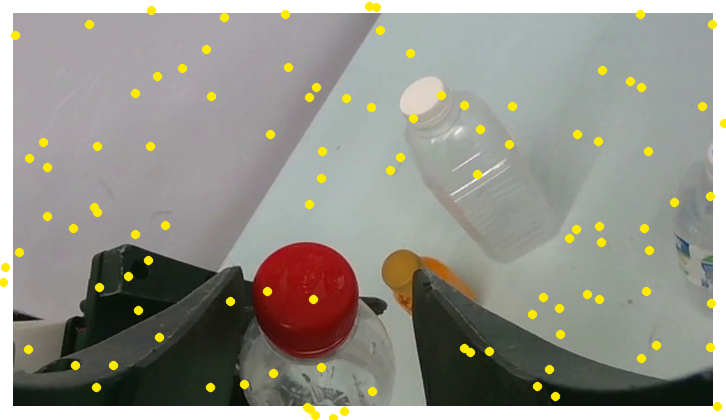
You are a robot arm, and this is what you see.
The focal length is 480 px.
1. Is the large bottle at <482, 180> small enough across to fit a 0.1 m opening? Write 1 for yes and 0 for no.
1
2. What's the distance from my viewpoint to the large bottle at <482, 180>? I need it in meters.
Looks like 0.402 m.
